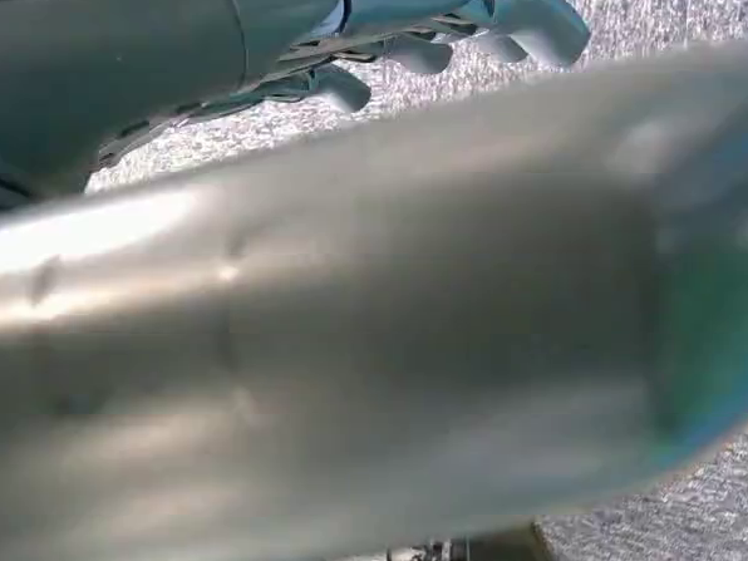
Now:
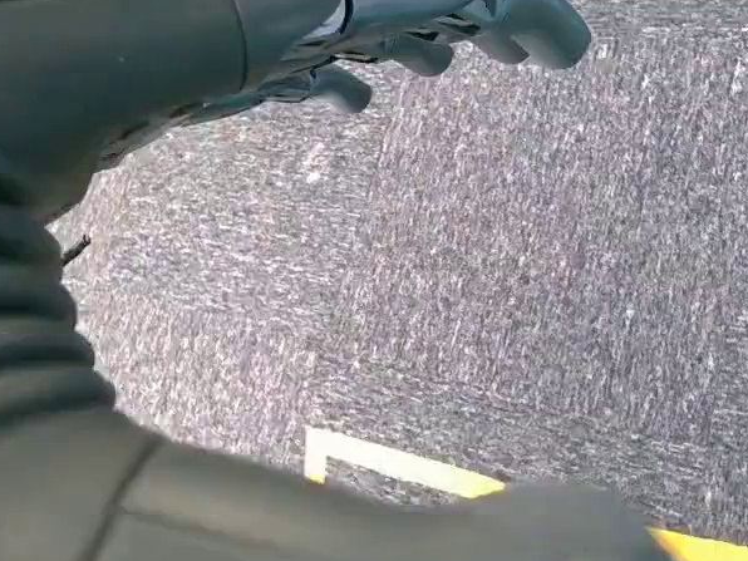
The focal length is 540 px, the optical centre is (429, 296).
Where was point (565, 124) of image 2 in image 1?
out of view
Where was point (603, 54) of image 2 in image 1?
out of view
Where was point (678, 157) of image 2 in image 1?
out of view
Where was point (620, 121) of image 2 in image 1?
out of view
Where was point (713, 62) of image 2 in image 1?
out of view
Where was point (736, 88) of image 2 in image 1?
out of view
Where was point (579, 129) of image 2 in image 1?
out of view
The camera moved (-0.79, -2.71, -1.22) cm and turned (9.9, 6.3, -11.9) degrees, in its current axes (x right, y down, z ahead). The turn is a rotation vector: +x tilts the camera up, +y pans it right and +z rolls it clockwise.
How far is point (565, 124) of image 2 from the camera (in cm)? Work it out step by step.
Match in image 1: out of view, so can't triangulate
Estimated depth ≈ 61.6 cm
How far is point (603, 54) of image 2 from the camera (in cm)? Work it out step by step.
Match in image 1: out of view, so can't triangulate
Estimated depth ≈ 62.0 cm
